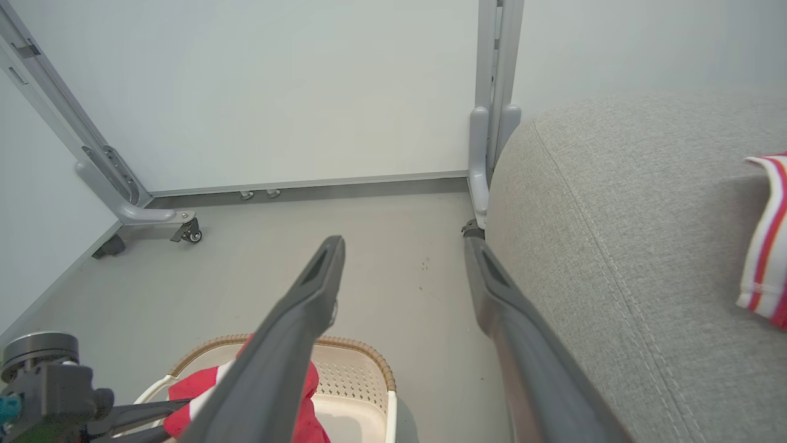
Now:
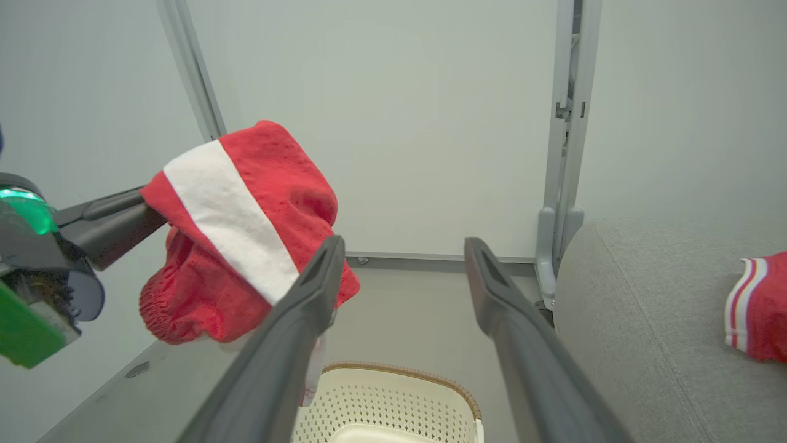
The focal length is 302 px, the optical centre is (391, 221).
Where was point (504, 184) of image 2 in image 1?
[427, 80]
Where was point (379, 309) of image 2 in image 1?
[294, 250]
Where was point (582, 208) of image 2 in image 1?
[519, 104]
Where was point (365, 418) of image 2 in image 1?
hidden
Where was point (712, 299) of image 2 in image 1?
[702, 223]
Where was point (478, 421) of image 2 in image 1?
[392, 393]
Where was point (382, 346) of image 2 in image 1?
hidden
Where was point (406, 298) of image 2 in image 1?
[326, 233]
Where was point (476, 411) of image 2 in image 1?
[390, 379]
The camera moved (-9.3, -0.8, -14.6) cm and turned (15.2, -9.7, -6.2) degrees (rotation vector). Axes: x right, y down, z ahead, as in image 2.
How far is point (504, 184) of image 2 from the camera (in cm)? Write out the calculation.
In image 1: (427, 80)
Lens distortion: small
Corrected for the turn = (427, 80) rotated by (-15.2, 9.7, 6.2) degrees = (486, 172)
Disparity in x = 486 − 504 = -18 px
Pixels from centre = 486 − 391 = 95 px
Depth = (focal length × move right − pixels from centre × move ahead) / disparity = (302 × (-9.3) − 95 × (-14.6)) / (-18) = (-2808.6 − (-1387)) / (-18) = -1421.6 / (-18) = 79.0 cm
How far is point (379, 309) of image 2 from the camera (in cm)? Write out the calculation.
In image 1: (294, 250)
Lens distortion: small
Corrected for the turn = (294, 250) rotated by (-15.2, 9.7, 6.2) degrees = (337, 324)
Disparity in x = 337 − 379 = -42 px
Pixels from centre = 337 − 391 = -54 px
Depth = (focal length × move right − pixels from centre × move ahead) / disparity = (302 × (-9.3) − (-54) × (-14.6)) / (-42) = (-2808.6 − 788.4) / (-42) = -3597 / (-42) = 85.6 cm
